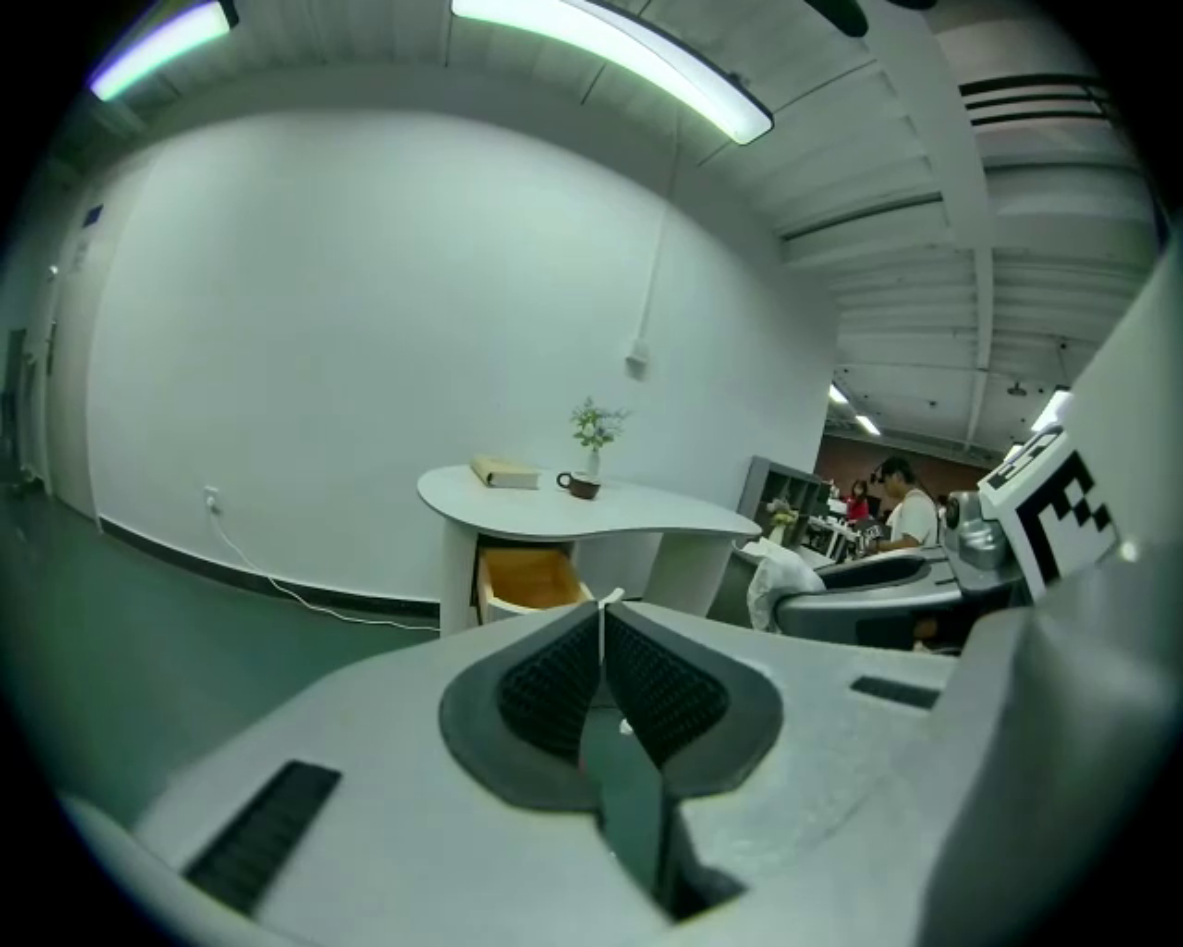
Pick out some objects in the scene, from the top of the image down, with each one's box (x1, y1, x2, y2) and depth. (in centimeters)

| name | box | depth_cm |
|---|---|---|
| white power outlet | [625, 337, 651, 368] | 117.6 |
| green plant | [571, 398, 628, 449] | 91.1 |
| book | [470, 455, 538, 490] | 74.1 |
| grey shelf | [738, 455, 828, 547] | 159.1 |
| brown cup | [556, 472, 601, 499] | 85.0 |
| white plastic bag | [747, 547, 824, 631] | 14.1 |

